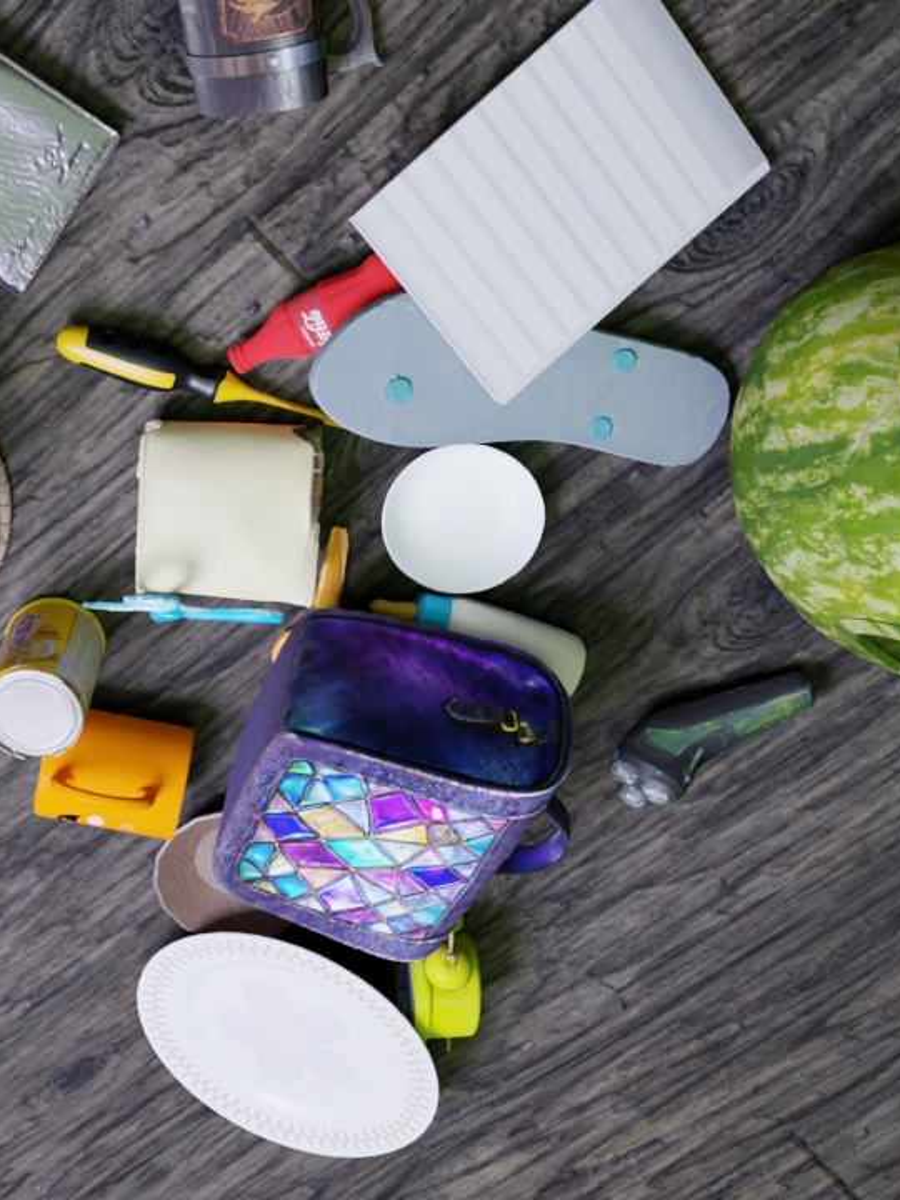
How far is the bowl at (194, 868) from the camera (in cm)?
111.4
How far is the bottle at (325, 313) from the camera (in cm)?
92.4
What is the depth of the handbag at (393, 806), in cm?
99.7
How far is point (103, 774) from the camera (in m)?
0.992
